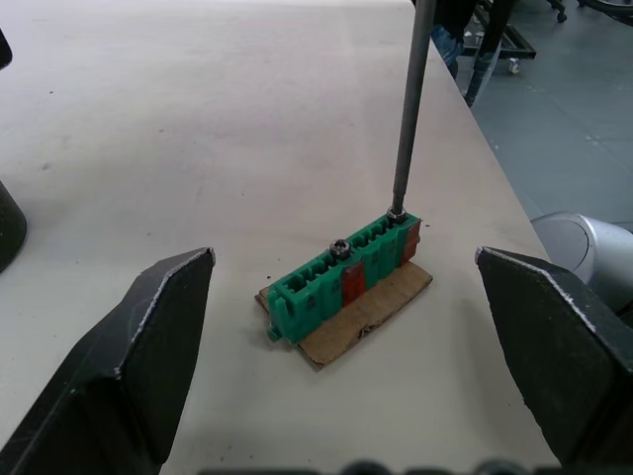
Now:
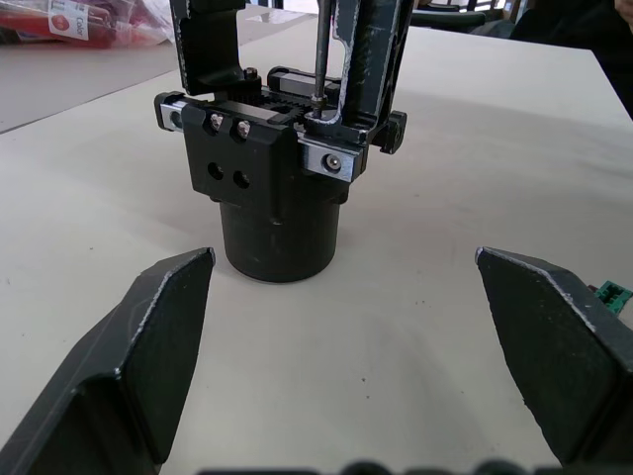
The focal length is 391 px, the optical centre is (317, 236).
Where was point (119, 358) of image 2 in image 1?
on the gripper
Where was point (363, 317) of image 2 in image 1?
[59, 326]
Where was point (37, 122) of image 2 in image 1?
out of view
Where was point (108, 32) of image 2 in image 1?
out of view
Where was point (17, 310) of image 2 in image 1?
out of view
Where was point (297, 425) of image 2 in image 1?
out of view
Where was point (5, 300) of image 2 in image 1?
out of view
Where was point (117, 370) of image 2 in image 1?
on the gripper
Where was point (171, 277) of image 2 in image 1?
on the gripper
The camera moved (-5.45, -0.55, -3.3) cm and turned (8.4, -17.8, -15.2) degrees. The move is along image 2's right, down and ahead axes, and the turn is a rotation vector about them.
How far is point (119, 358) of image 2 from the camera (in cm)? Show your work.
Match in image 1: it moves with the camera, so can't triangulate
Depth by eye: about 5.8 cm
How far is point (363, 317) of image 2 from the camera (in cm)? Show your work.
Match in image 1: (59, 326)
Lens distortion: small
Corrected for the turn = (59, 326) rotated by (-8.4, 17.8, 15.2) degrees = (183, 322)
Parallax in x = 183 - 363 = -180 px
Pixels from centre = 183 - 317 = -134 px
Depth = (focal length * move right - pixels from centre * move ahead) / parallax = (391 * (-5.45) - (-134) * (-3.3)) / (-180) = (-2130.95 - 442.2) / (-180) = -2573.15 / (-180) = 14.3 cm
